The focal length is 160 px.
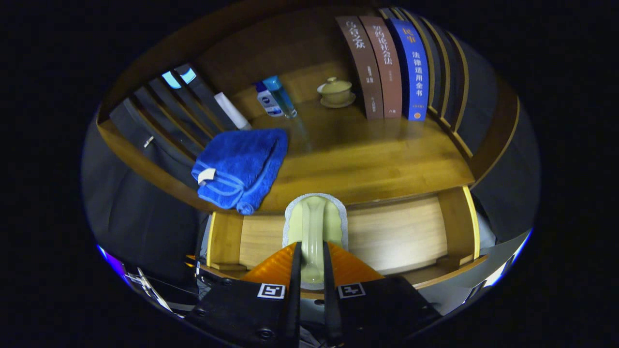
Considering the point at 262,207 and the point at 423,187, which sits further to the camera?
the point at 262,207

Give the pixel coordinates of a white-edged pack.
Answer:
(316, 222)

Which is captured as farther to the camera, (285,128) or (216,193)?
(285,128)

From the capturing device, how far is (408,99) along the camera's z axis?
0.21 metres

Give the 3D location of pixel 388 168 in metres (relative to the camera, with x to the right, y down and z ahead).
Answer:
(0.115, -0.021, 0.225)

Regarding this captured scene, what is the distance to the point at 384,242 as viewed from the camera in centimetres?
27.2

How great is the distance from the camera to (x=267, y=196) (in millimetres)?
269

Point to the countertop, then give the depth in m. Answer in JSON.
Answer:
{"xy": [367, 164], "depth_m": 0.241}

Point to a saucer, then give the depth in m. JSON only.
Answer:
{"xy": [338, 103], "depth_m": 0.327}

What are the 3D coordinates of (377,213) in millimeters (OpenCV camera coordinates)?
(134, 79, 304)

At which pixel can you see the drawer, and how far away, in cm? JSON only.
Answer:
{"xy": [401, 232], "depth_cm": 26.8}

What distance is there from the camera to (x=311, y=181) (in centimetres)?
25.8

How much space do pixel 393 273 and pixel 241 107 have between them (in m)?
0.64

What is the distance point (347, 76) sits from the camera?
1.032 feet

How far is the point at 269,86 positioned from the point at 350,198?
0.32 m

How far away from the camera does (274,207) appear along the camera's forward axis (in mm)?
253

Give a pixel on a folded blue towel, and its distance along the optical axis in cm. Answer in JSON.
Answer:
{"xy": [239, 166], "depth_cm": 24.9}

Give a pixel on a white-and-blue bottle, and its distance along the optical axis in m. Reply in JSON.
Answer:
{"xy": [269, 100], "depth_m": 0.351}

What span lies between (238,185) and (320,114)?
26.4 centimetres

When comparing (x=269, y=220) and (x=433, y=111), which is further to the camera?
(x=269, y=220)

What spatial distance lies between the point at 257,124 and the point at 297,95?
0.15 meters

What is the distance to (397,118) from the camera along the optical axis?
27.1cm

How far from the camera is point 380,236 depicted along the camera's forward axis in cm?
28.0
